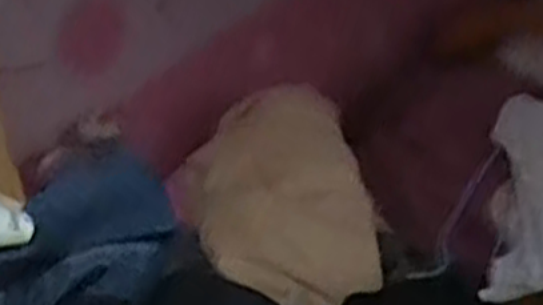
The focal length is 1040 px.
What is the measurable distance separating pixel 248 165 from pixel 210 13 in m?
0.456

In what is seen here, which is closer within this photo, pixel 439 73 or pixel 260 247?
pixel 260 247

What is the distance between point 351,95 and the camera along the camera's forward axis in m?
1.374

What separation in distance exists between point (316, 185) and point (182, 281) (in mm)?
455

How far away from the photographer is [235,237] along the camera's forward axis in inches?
34.93

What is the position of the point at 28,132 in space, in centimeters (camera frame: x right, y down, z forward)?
(-21.3, -1.7, 91.7)

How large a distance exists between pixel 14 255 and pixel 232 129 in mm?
515

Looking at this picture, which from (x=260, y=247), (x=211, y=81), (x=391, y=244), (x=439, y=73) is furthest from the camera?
(x=211, y=81)

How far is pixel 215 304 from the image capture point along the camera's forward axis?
54.1 centimetres

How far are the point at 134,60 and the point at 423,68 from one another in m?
0.475

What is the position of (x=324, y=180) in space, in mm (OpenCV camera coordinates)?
(51, 27, 986)

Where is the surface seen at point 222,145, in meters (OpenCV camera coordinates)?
(-0.048, -0.006, 1.007)

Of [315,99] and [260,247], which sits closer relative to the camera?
[260,247]

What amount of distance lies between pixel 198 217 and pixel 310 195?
4.45 inches

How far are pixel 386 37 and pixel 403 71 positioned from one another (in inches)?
1.96

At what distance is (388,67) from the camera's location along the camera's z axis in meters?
1.305

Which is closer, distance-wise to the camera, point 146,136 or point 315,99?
point 315,99

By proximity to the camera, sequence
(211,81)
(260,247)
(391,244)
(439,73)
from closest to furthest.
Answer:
1. (260,247)
2. (391,244)
3. (439,73)
4. (211,81)

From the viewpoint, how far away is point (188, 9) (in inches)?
56.23

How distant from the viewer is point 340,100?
1390mm

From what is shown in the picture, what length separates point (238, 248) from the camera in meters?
0.886

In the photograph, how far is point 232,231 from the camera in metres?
0.888

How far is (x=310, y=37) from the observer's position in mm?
1348
